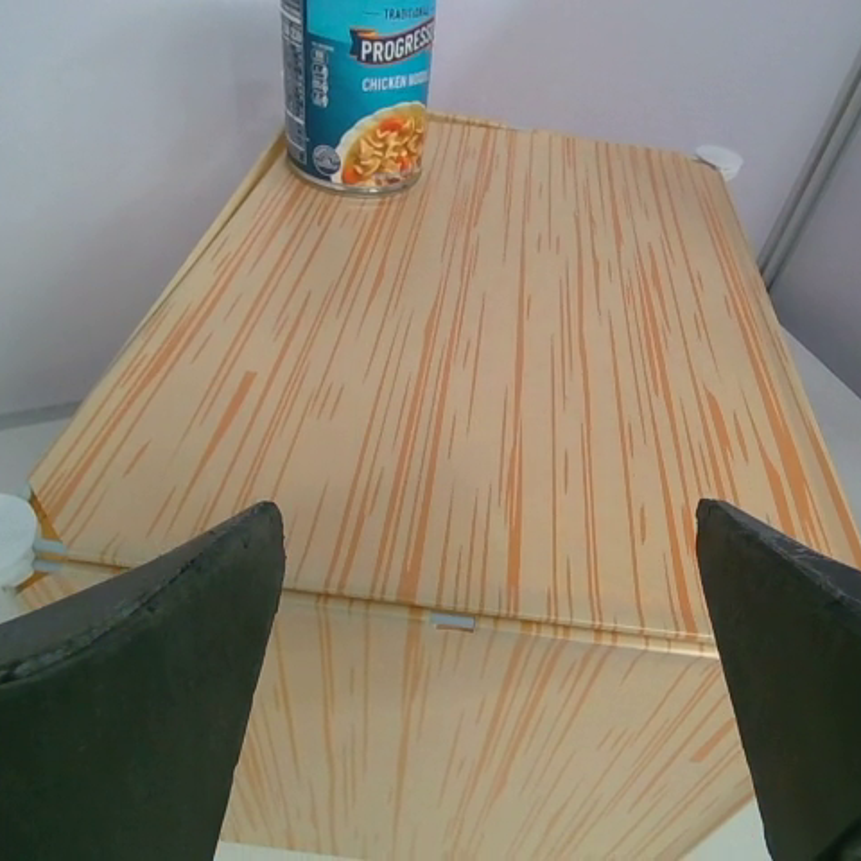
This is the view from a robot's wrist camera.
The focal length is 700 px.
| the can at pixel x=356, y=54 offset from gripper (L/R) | 71 millimeters left. |
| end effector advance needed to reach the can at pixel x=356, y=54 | 307 millimeters. |
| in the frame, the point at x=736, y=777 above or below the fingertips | Below. |
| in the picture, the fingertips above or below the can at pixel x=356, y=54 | Below. |
